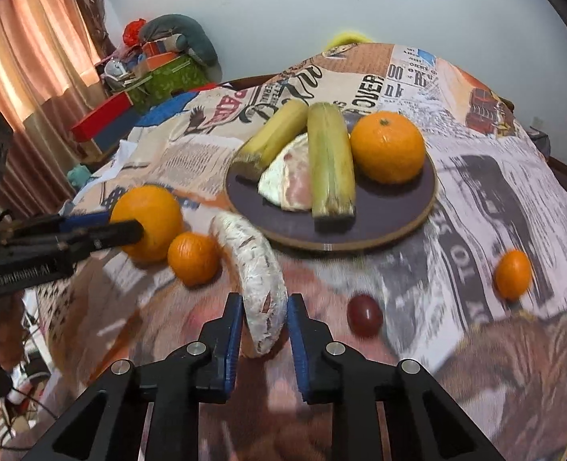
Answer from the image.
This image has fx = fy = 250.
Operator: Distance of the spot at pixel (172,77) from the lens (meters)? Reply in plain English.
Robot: It's 1.206 m away.
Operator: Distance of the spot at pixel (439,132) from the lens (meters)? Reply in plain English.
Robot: It's 0.254 m away.
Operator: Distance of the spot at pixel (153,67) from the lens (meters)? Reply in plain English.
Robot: It's 1.089 m away.
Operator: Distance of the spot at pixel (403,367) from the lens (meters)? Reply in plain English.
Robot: It's 0.065 m away.
